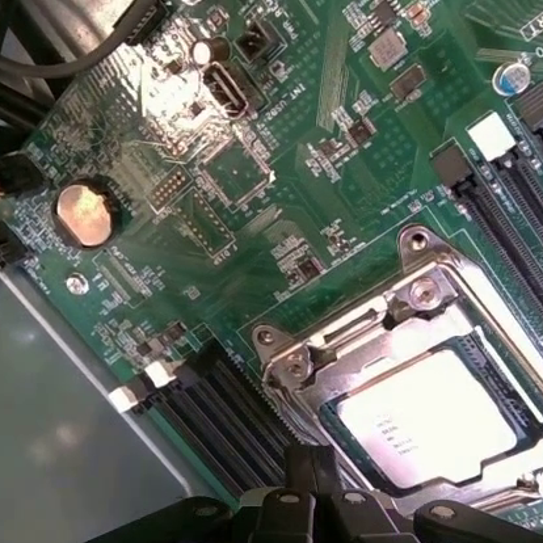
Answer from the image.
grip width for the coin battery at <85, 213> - 2 cm
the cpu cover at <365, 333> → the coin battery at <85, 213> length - 9 cm
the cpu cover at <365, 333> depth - 15 cm
